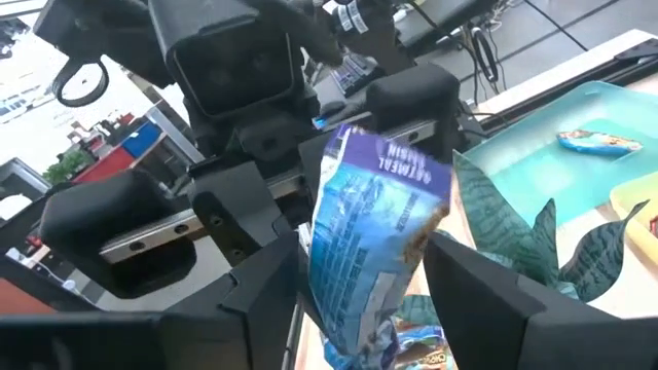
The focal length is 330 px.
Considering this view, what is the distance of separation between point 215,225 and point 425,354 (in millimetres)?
385

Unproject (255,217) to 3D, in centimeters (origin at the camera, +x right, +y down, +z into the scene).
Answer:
(-2.9, 1.1, 13.1)

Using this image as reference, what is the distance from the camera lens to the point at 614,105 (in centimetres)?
55.5

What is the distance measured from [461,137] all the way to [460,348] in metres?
0.692

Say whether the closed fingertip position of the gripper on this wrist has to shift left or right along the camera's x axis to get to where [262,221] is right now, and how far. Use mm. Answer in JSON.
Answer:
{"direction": "left", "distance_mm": 37}

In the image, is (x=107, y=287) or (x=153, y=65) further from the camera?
(x=153, y=65)

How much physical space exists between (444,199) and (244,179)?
84 mm

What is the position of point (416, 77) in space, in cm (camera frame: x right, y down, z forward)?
(4.2, -5.3, 16.1)

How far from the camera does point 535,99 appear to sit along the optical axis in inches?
27.62

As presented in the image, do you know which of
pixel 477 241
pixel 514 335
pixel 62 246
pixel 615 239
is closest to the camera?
pixel 514 335

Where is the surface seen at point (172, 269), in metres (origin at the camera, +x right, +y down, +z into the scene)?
(-0.078, 0.040, 0.164)

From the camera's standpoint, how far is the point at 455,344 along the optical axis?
8.5cm

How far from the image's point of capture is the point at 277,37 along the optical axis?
134 millimetres

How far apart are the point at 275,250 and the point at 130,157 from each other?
390.3cm

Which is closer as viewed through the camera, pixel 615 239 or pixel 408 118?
pixel 408 118

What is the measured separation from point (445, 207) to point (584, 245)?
25.5 centimetres

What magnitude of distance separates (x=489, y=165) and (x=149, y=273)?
0.606 m

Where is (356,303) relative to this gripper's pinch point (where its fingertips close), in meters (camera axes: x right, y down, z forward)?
(-0.003, 0.013, -0.018)

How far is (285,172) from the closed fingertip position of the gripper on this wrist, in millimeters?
61

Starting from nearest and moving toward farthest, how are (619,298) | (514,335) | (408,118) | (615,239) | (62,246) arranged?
(514,335), (62,246), (408,118), (615,239), (619,298)

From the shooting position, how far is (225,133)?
151mm

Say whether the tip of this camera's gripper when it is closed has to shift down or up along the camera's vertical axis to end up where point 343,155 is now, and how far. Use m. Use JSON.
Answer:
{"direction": "up", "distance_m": 0.027}

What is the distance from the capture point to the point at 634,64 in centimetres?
60.5

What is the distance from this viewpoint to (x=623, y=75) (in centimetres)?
59.3

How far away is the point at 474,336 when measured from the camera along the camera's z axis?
2.98 inches

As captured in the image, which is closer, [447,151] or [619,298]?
[447,151]

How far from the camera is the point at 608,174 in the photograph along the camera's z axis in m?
0.482
